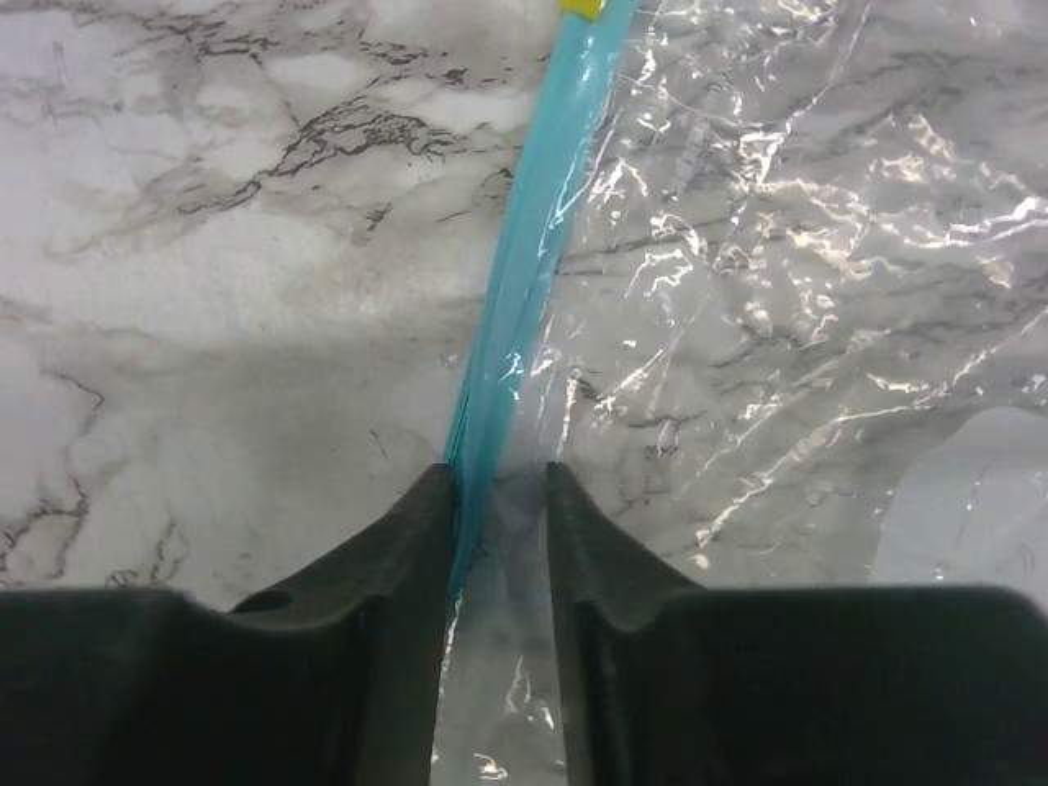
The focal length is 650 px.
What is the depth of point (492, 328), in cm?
14.9
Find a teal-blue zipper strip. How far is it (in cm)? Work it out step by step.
Location: (587, 48)
Endpoints: (490, 282), (546, 299)
Size in pixels = √((546 − 490)² + (299 − 282)²) = 59 px
Actual size ≈ 1.4 cm
Distance from the camera = focal length × actual size ÷ size in pixels = 650 × 1.4 ÷ 59 = 15.4 cm
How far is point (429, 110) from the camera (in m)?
0.146
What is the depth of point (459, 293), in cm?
15.0
